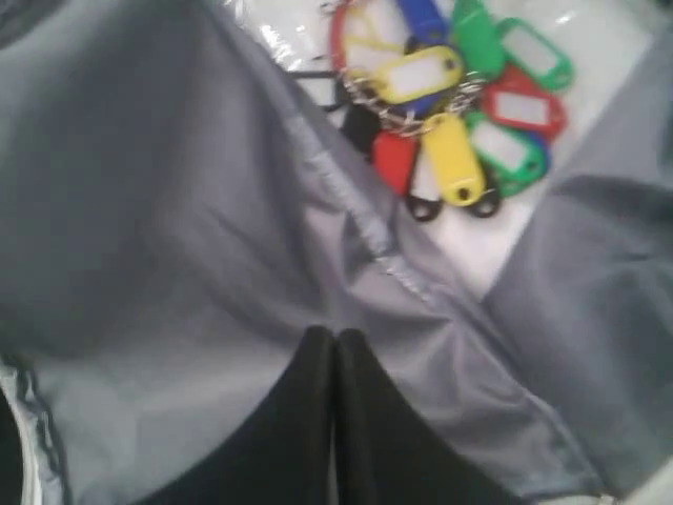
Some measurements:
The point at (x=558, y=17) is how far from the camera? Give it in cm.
30 cm.
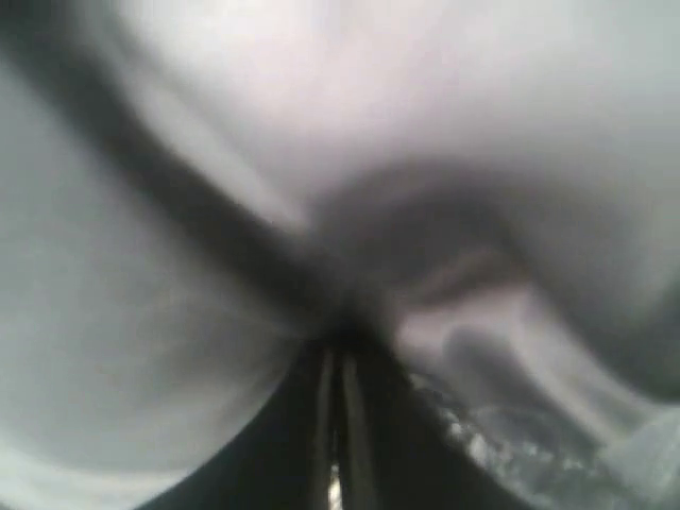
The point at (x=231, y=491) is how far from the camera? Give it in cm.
6 cm.
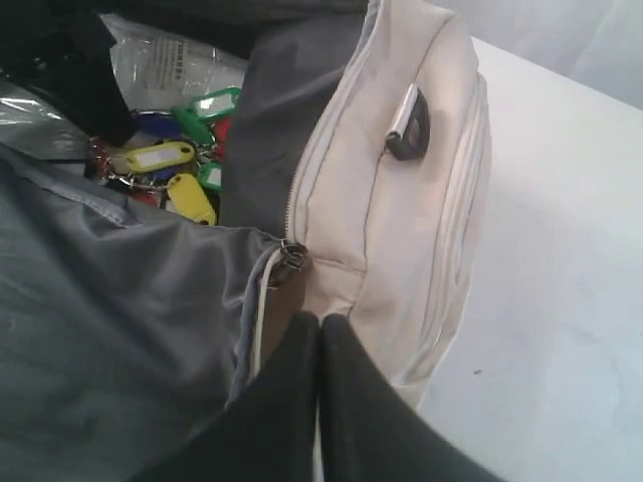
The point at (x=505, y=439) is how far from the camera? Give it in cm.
37 cm.
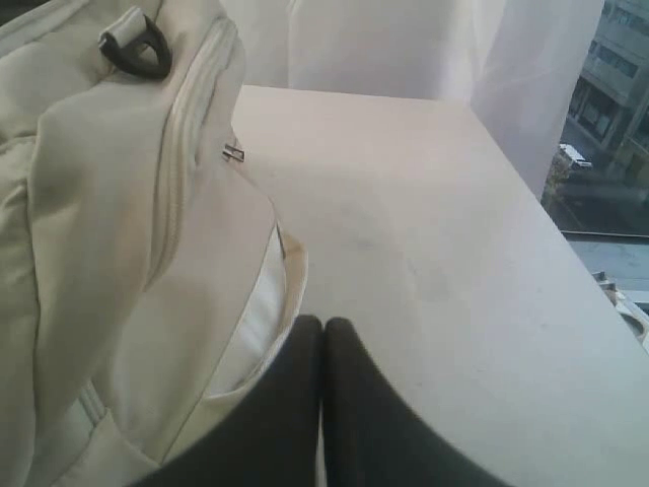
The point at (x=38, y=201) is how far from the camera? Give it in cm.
16 cm.
